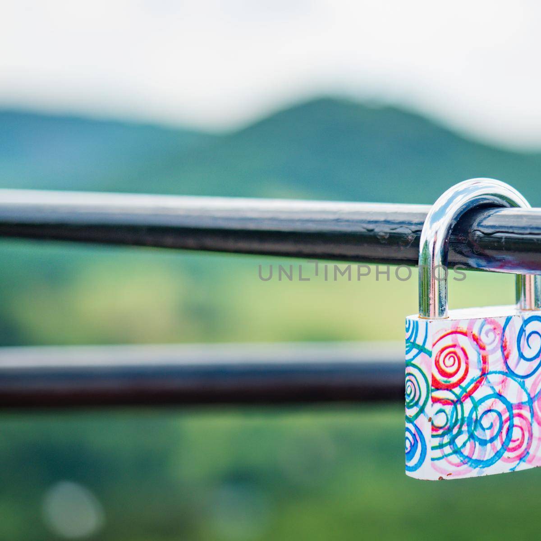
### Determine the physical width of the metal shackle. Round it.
Approximately 3 cm.

